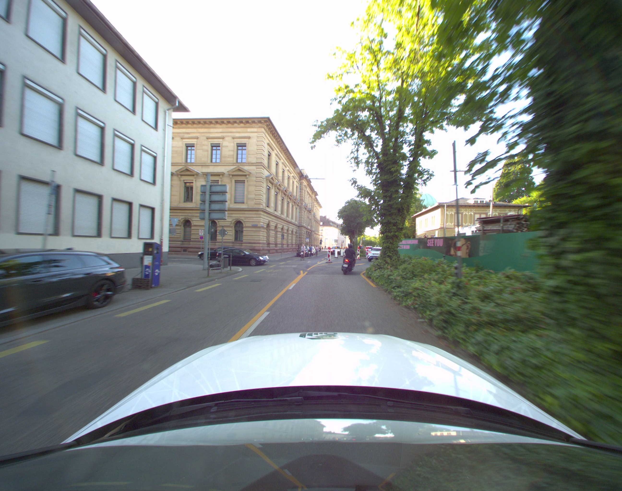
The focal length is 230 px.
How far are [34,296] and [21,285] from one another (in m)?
0.30

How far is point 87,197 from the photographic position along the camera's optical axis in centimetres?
1070

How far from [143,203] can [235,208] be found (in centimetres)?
1382

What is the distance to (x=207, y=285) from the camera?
9856 mm

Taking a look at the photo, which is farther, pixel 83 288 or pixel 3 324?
pixel 83 288

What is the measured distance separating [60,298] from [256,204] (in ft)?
77.3

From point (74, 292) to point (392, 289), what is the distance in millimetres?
8220

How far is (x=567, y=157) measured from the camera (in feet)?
7.61

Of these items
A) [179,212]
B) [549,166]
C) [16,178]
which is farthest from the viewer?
[179,212]

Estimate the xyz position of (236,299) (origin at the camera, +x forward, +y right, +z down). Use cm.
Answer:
(692, -234, 163)

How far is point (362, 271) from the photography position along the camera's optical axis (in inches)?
560

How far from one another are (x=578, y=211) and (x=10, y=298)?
27.8 ft

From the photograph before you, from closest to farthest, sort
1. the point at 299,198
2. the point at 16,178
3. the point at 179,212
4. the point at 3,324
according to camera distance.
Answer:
the point at 3,324 < the point at 16,178 < the point at 179,212 < the point at 299,198

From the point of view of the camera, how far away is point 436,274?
6.69 meters

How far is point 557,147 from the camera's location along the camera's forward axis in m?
2.47

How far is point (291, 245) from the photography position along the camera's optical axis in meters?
43.9

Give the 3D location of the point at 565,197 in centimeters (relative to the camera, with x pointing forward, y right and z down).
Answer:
(239, 257, -47)

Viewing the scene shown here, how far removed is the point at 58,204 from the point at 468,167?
1394 cm

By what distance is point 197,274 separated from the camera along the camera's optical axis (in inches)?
488

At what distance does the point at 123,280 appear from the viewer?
6690mm

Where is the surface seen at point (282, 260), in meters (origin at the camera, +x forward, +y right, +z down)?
(23.81, -3.34, 1.70)

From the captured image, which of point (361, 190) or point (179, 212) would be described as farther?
point (179, 212)

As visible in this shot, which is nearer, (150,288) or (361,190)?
(150,288)
